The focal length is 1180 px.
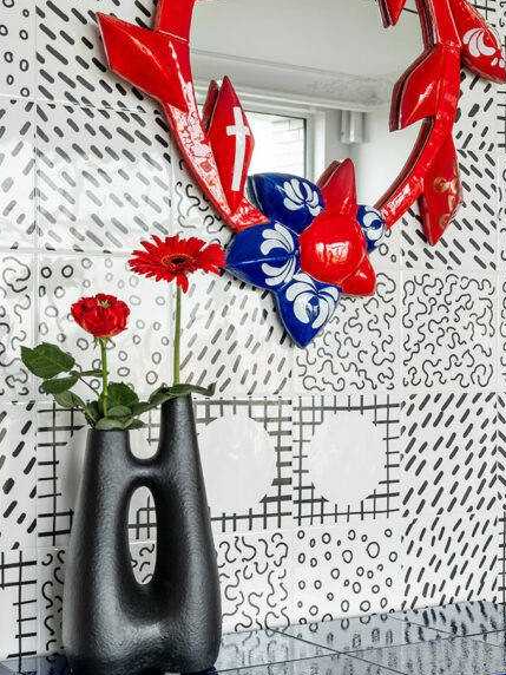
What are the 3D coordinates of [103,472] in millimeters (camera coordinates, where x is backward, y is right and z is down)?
(-1549, -195, 176)

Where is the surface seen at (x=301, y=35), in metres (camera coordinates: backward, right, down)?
(-1.88, 0.08, -0.48)

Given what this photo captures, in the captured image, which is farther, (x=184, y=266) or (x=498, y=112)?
(x=498, y=112)

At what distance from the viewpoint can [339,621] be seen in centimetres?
192

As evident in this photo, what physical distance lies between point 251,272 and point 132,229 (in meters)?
0.20

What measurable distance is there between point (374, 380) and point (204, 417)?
1.07 feet

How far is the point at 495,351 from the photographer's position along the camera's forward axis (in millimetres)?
2115

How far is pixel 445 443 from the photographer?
2057 mm

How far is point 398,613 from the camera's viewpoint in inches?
78.2

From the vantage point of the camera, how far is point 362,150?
6.39 feet

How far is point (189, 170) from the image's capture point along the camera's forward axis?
180cm

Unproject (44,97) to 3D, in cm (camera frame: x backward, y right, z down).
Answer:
(-171, -29, -34)

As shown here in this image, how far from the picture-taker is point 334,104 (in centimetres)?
193

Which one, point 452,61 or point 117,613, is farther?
point 452,61

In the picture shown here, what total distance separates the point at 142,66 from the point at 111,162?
14 centimetres

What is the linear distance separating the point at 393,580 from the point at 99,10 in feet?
3.39

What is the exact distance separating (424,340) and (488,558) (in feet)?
1.39

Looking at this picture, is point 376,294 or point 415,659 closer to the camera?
point 415,659

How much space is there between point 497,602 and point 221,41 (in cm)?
109

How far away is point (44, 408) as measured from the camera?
66.7 inches

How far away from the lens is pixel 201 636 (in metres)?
1.54
